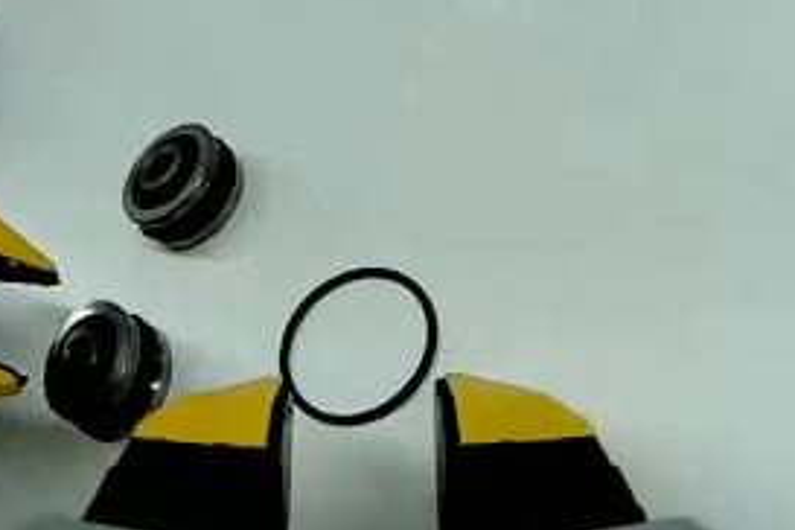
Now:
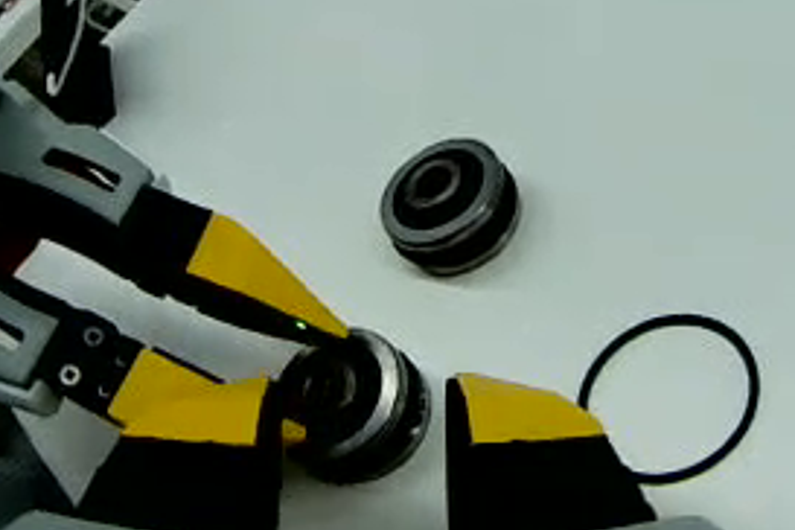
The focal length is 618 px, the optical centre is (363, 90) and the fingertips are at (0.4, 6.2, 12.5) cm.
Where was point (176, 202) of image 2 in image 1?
out of view
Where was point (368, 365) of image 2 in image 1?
[106, 328]
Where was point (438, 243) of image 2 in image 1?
[163, 219]
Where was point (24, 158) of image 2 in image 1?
out of view
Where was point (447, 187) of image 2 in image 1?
[169, 168]
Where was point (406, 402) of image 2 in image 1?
[140, 360]
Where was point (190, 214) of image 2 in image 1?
out of view
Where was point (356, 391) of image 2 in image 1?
[98, 352]
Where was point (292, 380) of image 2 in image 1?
[60, 348]
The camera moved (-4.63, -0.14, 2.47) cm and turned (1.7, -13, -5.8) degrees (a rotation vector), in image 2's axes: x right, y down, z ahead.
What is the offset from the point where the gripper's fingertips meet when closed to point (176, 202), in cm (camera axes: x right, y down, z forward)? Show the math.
In image 1: out of view, so can't triangulate
Estimated depth ~ 16.5 cm
Right of the camera ~ -5.2 cm
Down from the camera ~ 3.1 cm
Offset = (right, down, depth) - fingertips = (-5.2, 3.1, 16.5) - (0.4, 6.2, 12.5) = (-5.6, -3.1, 4.0) cm
Between the fingers? no
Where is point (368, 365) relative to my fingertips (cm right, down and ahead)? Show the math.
In image 1: (106, 328)
Lens distortion: too large to triangulate
Estimated depth ~ 15.0 cm
Right of the camera ~ 0.1 cm
Down from the camera ~ 7.2 cm
Offset = (right, down, depth) - fingertips = (0.1, 7.2, 15.0) - (0.4, 6.2, 12.5) = (-0.3, 1.0, 2.5) cm
Between the fingers? no
